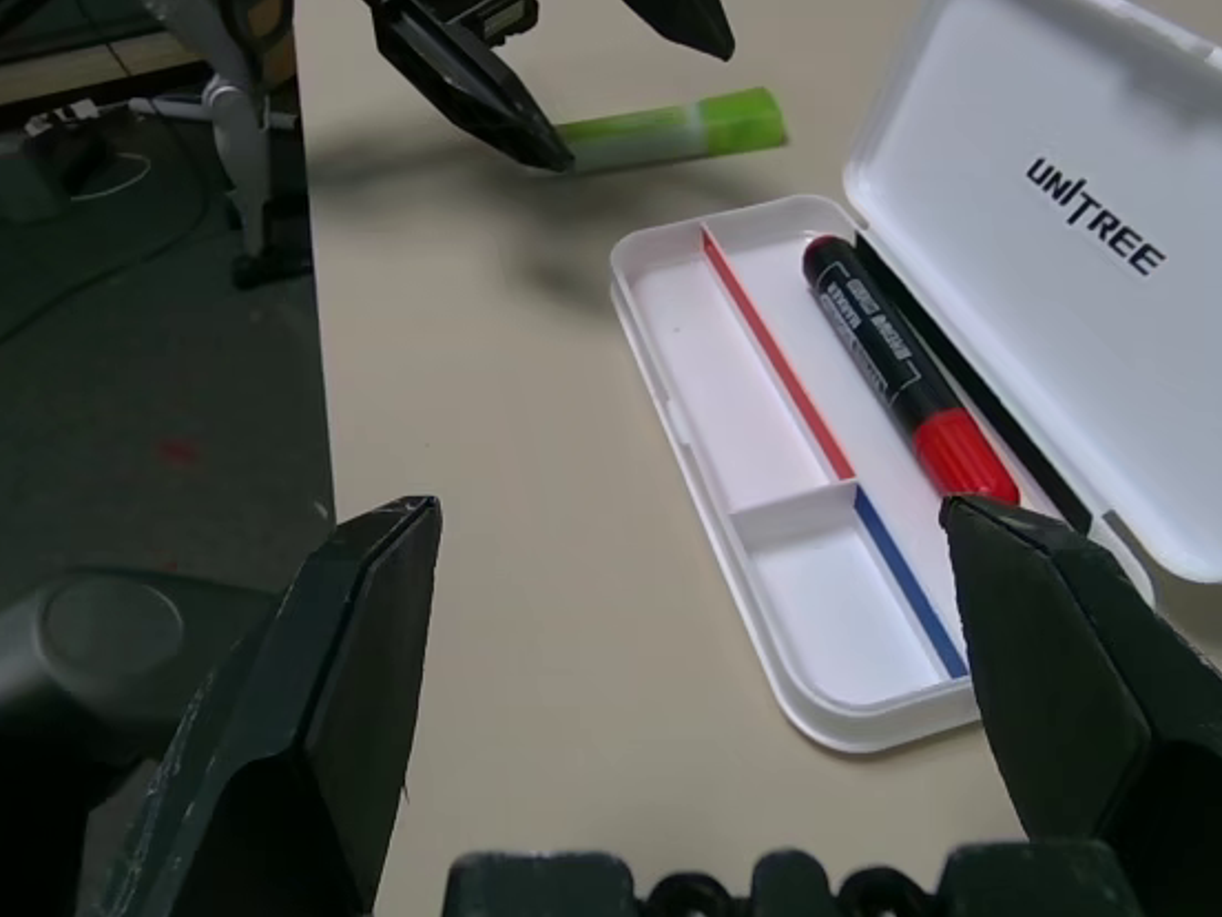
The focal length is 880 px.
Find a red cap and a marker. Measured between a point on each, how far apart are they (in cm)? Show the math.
Red cap: at (955, 450), depth ≈ 22.5 cm
Marker: at (895, 366), depth ≈ 24.8 cm
Gap in the image plane ≈ 2.6 cm
Depth gap = 24.8 − 22.5 = 2.3 cm
Distance = √(gap in the image plane² + depth gap²) = √(2.6² + 2.3²) = 3.5 cm
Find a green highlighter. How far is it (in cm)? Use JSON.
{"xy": [742, 122], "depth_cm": 36.5}
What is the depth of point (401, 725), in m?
0.10
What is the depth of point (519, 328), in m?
0.30
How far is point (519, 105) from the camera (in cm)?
27.1
